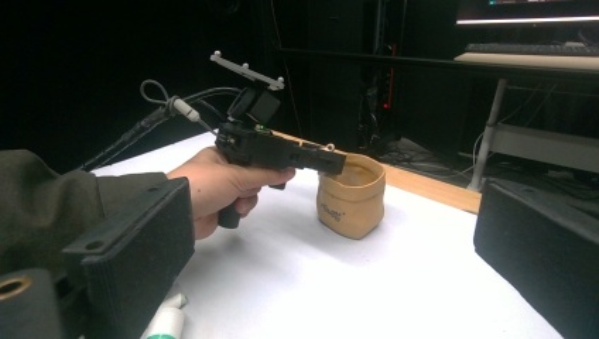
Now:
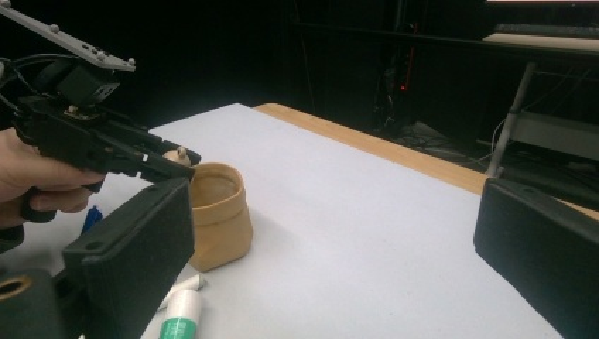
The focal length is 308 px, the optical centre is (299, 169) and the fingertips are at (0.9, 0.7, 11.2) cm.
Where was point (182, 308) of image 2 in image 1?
[164, 325]
